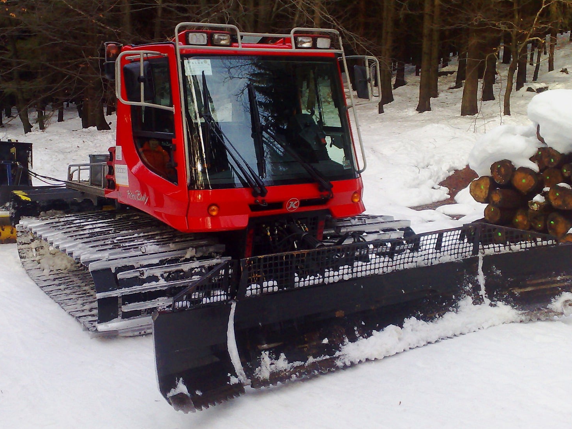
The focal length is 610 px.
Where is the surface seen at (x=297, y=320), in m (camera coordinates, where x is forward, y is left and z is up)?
(4.04, -0.07, -0.69)

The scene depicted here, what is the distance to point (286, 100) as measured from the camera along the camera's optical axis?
5133 millimetres

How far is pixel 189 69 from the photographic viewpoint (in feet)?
15.6

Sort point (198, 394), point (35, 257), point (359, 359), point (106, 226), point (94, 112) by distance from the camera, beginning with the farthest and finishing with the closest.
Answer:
1. point (94, 112)
2. point (35, 257)
3. point (106, 226)
4. point (359, 359)
5. point (198, 394)

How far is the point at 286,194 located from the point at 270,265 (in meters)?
1.08

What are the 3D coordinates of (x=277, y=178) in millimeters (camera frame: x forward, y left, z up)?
(4933, 69, 292)

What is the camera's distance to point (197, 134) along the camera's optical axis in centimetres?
474

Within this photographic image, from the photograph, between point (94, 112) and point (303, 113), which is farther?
point (94, 112)

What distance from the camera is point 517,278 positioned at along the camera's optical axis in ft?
16.2

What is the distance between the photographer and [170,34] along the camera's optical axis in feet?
51.0

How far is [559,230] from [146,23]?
14199 millimetres

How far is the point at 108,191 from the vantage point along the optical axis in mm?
6326

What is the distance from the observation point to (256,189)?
15.6 ft

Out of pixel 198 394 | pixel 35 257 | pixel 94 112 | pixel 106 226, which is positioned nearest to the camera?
pixel 198 394

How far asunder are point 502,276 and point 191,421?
266cm

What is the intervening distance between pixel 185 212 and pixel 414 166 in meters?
8.95

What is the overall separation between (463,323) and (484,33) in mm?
15772

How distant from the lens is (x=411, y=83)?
28.5m

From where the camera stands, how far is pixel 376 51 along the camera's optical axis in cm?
1657

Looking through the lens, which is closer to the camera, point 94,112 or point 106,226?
point 106,226

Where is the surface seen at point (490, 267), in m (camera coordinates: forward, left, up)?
(4.85, -1.58, -0.40)

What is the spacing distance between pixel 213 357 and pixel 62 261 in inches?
148

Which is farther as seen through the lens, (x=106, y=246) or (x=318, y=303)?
(x=106, y=246)
